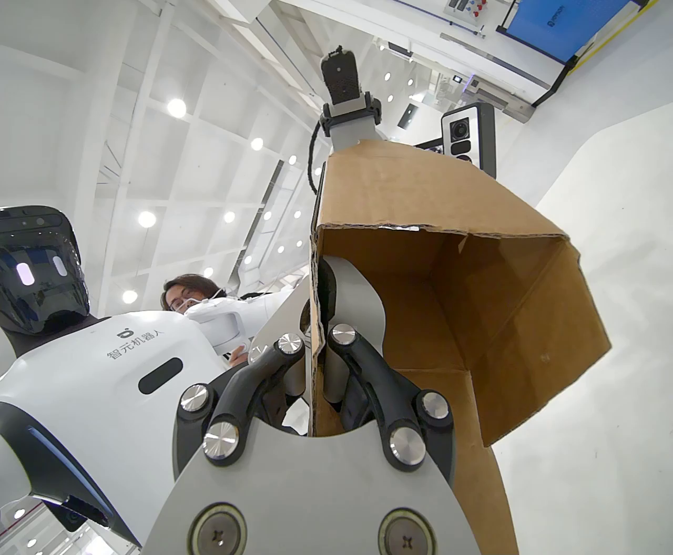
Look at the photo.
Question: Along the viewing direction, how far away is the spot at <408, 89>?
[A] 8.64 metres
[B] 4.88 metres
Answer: B

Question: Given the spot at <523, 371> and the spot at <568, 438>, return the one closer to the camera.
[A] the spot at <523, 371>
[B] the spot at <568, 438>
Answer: A

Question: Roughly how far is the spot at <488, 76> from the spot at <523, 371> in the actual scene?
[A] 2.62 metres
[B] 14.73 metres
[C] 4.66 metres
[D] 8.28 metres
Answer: C

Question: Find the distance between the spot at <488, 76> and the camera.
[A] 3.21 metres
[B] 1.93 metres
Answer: A

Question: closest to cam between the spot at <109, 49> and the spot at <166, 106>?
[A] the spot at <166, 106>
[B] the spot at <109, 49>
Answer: B

